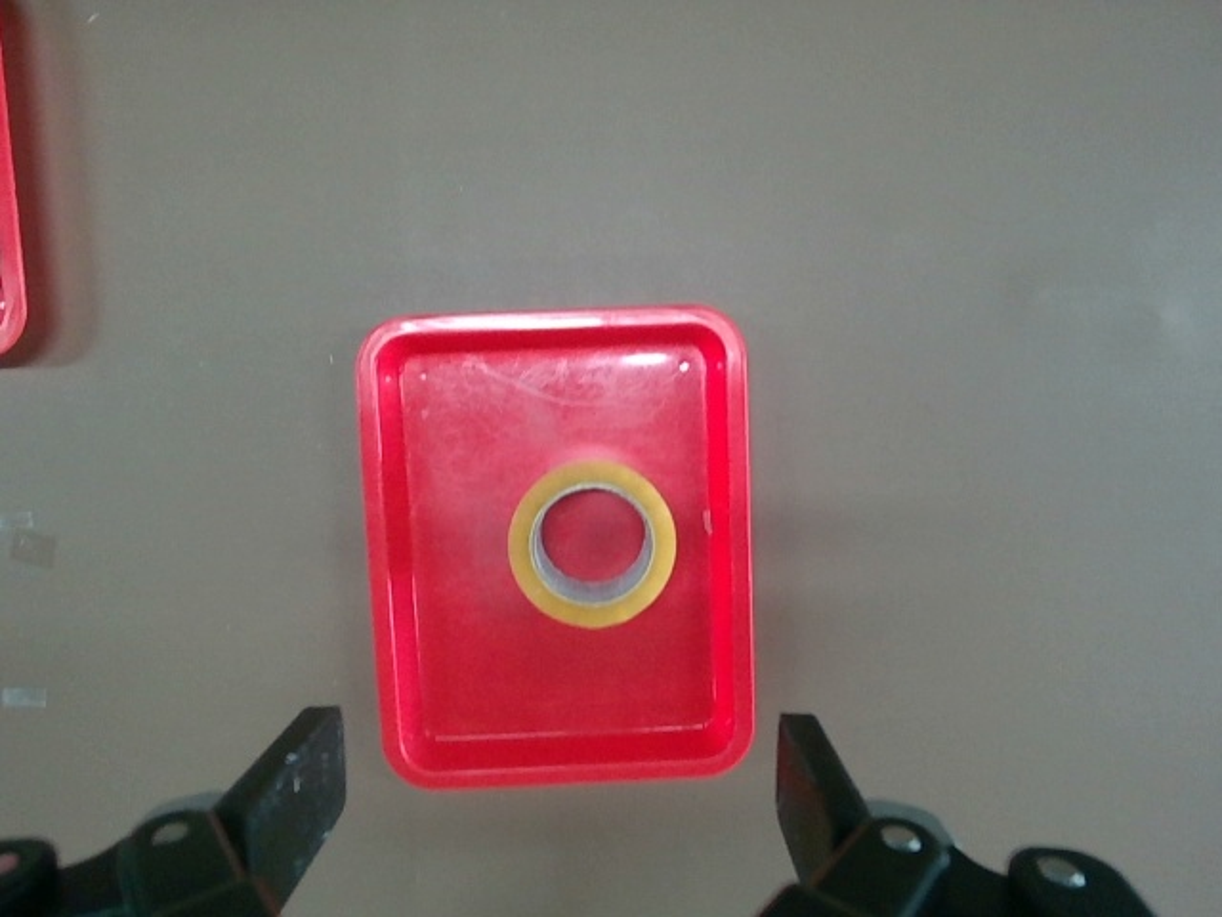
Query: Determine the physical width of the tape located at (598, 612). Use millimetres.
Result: 111
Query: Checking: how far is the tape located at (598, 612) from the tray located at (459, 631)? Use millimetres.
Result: 119
